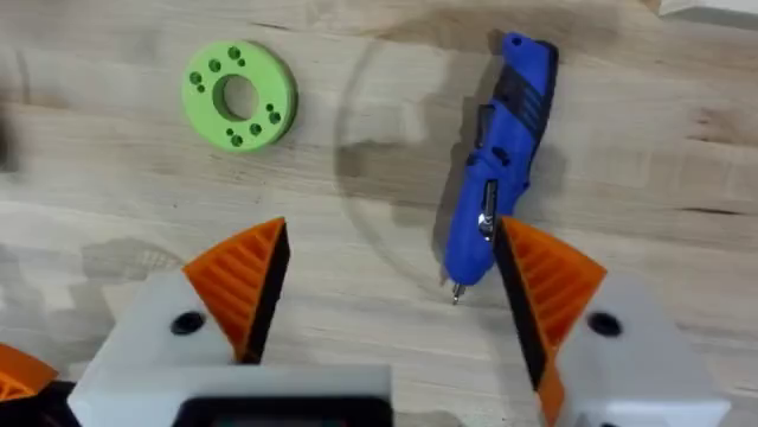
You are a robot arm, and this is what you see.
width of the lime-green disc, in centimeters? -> 9 cm.
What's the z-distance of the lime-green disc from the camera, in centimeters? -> 34 cm.
